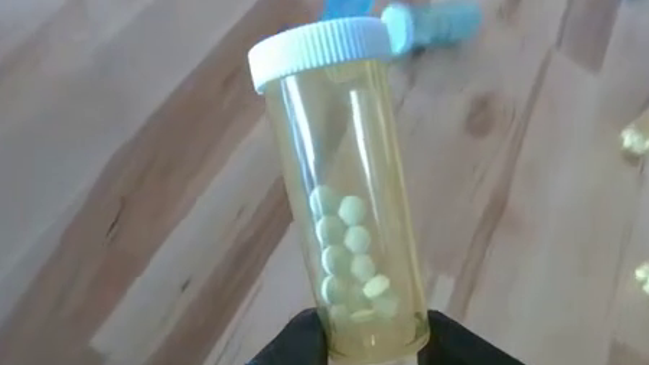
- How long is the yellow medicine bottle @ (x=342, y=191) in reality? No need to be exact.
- Approximately 6 centimetres.
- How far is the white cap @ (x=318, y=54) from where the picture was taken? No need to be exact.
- Approximately 8 centimetres.
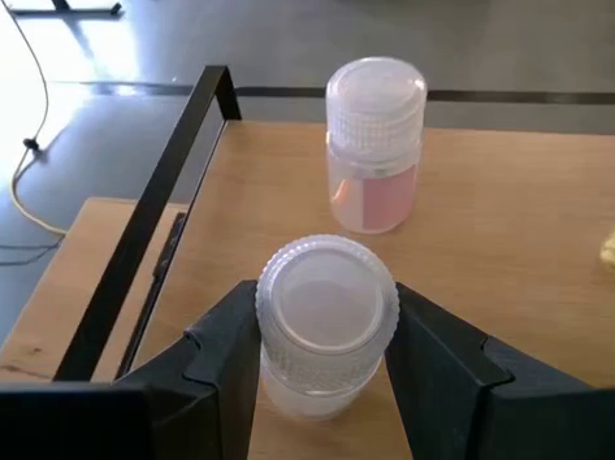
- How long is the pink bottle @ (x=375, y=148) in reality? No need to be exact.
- Approximately 7 centimetres.
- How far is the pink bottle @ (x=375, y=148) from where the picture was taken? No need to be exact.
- Approximately 13 centimetres.
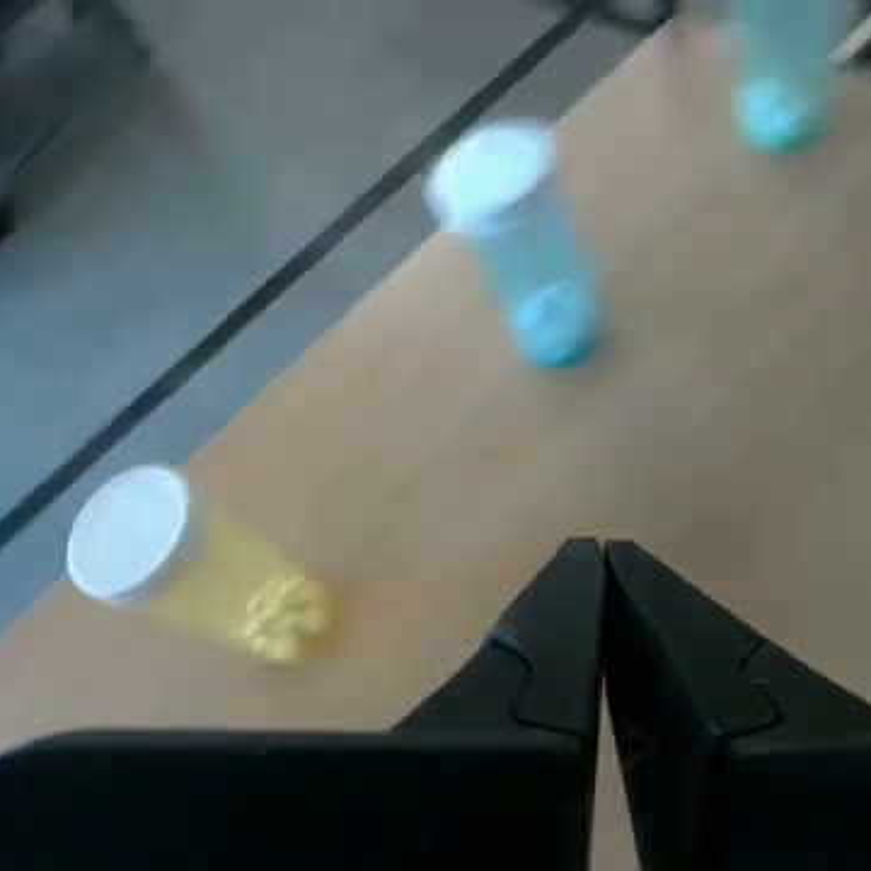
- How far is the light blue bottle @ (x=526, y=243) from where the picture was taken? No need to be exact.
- Approximately 18 centimetres.
